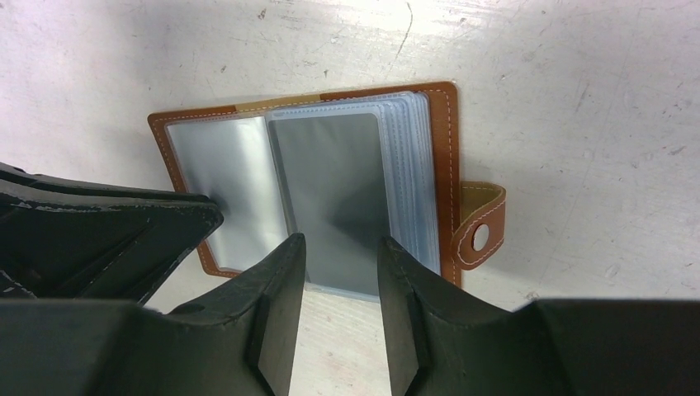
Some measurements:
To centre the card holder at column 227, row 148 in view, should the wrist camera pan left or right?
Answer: left
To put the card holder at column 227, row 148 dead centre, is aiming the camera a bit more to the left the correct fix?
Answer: yes
